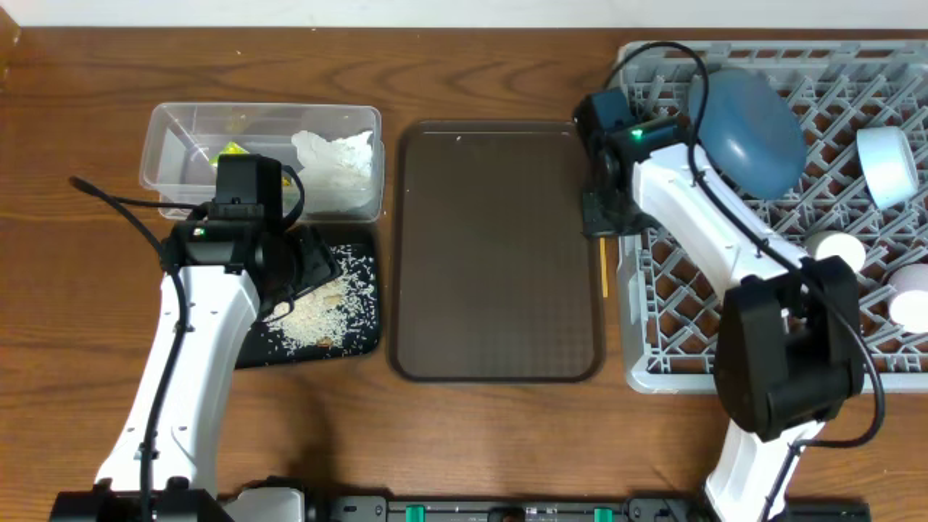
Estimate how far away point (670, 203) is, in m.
0.579
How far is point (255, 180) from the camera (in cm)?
60.1
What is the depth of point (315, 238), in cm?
71.7
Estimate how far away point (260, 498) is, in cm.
65.2
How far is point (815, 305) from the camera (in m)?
0.514
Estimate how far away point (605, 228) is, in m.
0.803
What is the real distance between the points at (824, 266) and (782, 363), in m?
0.077
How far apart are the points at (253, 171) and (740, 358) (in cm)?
43.8
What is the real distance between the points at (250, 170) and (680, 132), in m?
0.401
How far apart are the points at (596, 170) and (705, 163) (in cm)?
11.1
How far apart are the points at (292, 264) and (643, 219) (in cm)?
41.3
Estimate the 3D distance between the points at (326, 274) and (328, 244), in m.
0.041
